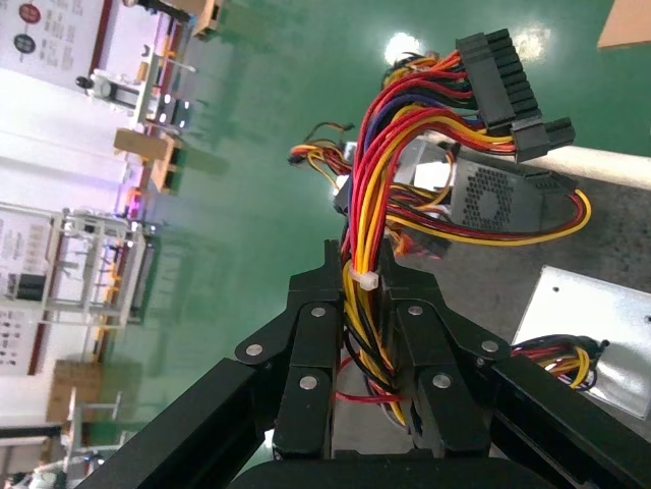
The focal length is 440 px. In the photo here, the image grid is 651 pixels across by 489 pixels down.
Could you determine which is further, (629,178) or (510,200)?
(510,200)

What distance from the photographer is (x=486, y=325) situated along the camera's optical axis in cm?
58.7

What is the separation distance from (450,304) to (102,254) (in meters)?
7.280

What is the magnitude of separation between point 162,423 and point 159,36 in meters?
7.989

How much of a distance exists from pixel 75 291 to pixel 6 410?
202.7 cm

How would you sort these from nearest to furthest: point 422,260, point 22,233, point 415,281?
point 415,281 → point 422,260 → point 22,233

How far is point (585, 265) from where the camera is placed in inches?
19.35

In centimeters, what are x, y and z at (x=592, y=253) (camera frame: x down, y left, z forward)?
(1.0, -29.6, 48.7)

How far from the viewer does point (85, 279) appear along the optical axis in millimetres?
6828

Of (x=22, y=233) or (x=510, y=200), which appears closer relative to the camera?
(x=510, y=200)

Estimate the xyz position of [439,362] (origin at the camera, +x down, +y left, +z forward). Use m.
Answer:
(0.028, -0.027, 0.103)

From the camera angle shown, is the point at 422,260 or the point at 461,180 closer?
the point at 461,180

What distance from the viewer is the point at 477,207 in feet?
1.621

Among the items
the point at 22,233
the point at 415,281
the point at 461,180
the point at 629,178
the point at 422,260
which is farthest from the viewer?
the point at 22,233

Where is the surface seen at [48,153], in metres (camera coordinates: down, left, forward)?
(-1.333, 4.060, 6.470)

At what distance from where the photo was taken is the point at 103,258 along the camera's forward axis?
22.649ft

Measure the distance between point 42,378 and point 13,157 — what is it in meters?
3.393

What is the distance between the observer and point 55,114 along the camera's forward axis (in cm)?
644.9

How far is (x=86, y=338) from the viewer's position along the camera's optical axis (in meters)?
7.108

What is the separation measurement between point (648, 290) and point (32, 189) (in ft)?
25.010

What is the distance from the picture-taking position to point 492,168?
50.5 centimetres

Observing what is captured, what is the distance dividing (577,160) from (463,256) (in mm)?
227

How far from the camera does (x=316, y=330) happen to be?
0.116 m
